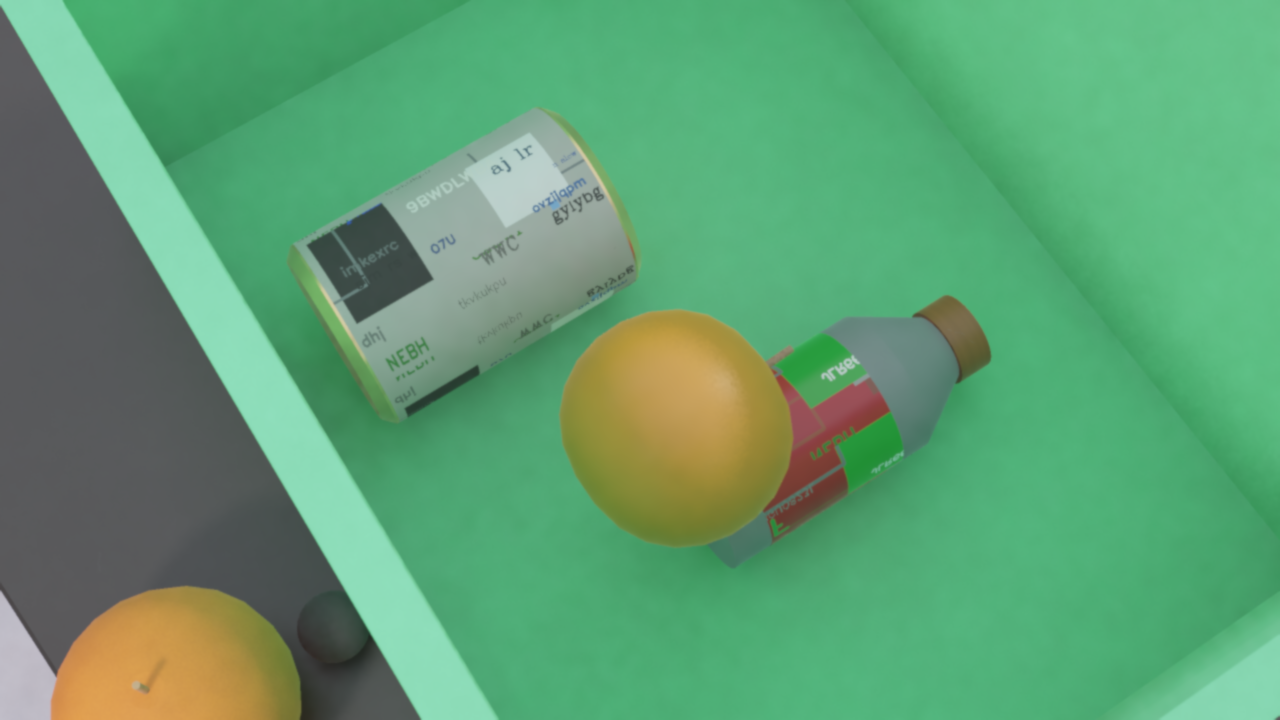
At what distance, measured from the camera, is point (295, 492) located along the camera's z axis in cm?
37.0

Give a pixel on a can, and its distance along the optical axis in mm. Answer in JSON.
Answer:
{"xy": [468, 262], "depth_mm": 549}

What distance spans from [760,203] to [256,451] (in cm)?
21.7

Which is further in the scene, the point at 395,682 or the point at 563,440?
the point at 395,682

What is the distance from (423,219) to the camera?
552 mm

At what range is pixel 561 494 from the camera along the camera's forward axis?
0.594m

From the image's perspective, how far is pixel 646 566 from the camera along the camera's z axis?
0.584m

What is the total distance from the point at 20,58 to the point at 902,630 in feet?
1.389

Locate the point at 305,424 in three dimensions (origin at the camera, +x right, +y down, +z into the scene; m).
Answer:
(-0.078, 0.015, 0.376)

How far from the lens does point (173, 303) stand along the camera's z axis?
0.625 m

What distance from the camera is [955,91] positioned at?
24.53 inches

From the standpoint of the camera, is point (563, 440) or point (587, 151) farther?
point (587, 151)

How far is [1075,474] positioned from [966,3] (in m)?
0.177

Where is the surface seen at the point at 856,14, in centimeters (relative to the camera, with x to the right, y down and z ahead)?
(9.0, -14.3, 66.5)

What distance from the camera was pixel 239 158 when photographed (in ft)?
2.110

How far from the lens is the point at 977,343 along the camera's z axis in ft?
1.877

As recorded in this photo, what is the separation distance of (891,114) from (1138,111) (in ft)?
0.478

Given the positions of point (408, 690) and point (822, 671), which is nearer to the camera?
point (408, 690)
